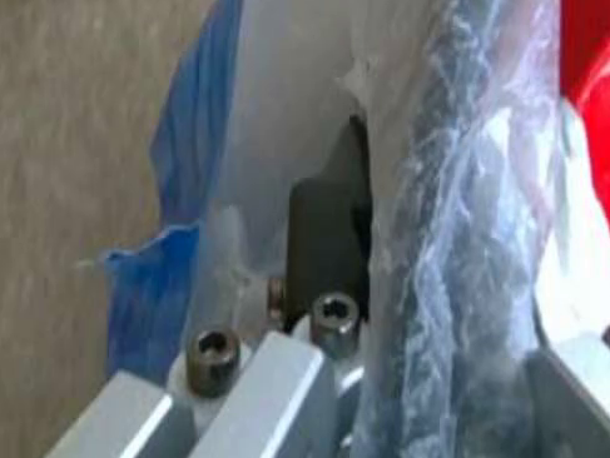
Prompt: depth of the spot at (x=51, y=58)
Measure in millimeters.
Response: 395 millimeters

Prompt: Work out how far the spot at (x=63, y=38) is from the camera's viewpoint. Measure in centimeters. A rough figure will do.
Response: 40 centimeters

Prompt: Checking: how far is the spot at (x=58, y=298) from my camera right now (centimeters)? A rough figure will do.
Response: 38 centimeters

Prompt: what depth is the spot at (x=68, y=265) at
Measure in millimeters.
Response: 386 millimeters

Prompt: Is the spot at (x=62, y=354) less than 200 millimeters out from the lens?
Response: no

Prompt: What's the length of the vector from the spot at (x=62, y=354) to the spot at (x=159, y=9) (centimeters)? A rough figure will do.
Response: 18 centimeters

